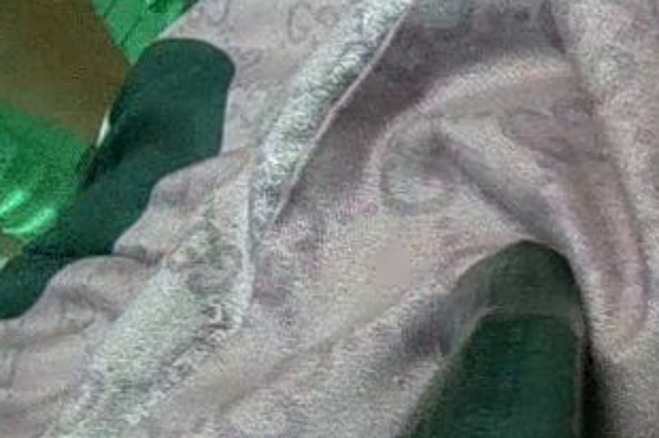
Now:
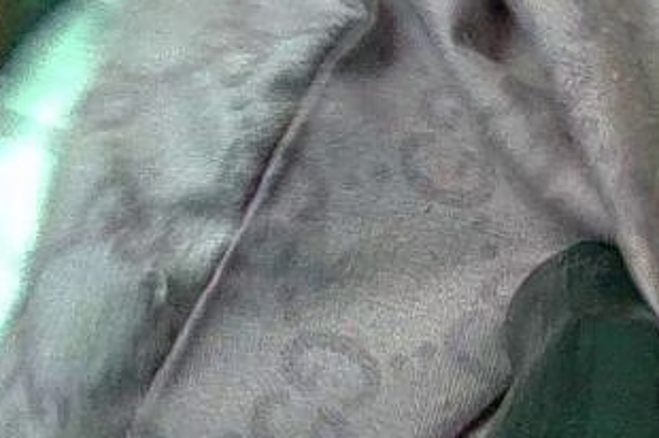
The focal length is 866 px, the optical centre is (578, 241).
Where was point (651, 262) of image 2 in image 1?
moved
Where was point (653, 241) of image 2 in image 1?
moved
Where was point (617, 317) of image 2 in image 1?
on the gripper
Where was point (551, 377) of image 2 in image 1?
on the gripper
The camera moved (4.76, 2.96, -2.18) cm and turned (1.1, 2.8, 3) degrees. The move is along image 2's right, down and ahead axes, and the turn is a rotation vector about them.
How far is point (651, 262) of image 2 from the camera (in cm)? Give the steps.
Match in image 1: it moved, so can't triangulate
Depth by eye ≈ 8.5 cm
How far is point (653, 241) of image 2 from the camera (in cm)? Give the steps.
Match in image 1: it moved, so can't triangulate
Depth by eye ≈ 8.6 cm
